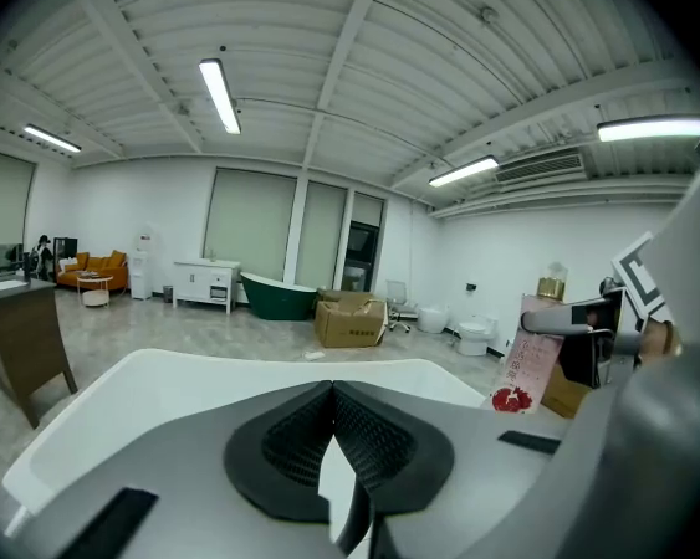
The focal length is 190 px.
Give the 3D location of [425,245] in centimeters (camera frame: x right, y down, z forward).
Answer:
(176.4, -80.2, 424.4)

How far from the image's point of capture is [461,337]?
2625 mm

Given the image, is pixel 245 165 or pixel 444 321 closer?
pixel 245 165

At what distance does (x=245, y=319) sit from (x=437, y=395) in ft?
8.581

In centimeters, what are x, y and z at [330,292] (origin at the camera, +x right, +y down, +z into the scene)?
(-31.2, 20.6, 292.9)

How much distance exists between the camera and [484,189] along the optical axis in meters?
2.837

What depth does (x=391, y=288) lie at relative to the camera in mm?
3619

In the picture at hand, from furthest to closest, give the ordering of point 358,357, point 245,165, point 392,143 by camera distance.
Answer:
point 245,165 > point 392,143 > point 358,357

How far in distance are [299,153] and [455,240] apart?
354.3 cm

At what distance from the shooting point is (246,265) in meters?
3.054

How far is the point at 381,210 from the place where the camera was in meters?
3.938

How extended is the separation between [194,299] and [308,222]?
93.65 inches

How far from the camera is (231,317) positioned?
244.1cm

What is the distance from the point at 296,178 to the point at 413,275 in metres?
3.163

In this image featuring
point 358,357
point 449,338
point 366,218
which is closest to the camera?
point 358,357

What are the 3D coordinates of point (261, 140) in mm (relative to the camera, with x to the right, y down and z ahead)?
(-1349, -2261, 2453)

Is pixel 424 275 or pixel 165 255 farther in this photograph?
pixel 424 275

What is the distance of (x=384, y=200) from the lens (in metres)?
3.887

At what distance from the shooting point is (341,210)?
11.818 feet

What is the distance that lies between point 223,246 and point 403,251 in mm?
3600

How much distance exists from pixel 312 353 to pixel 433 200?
12.636 ft

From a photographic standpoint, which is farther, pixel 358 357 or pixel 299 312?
pixel 299 312

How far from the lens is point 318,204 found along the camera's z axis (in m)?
3.430
